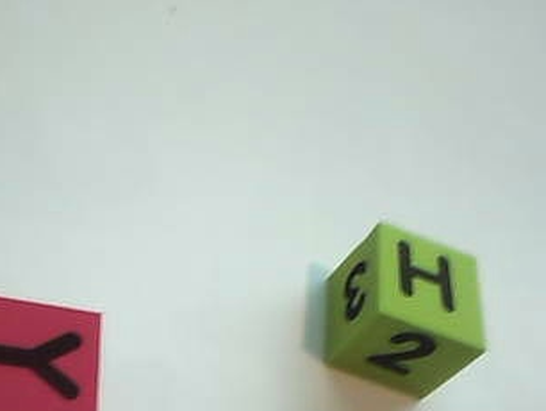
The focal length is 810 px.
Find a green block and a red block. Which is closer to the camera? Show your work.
Green block: pixel (402, 299), depth ≈ 33.8 cm
Red block: pixel (15, 374), depth ≈ 25.2 cm
Compare the depths: 25.2 < 33.8
Answer: red block
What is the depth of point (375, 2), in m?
0.589
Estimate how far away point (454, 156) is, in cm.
50.5
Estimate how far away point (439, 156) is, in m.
0.500
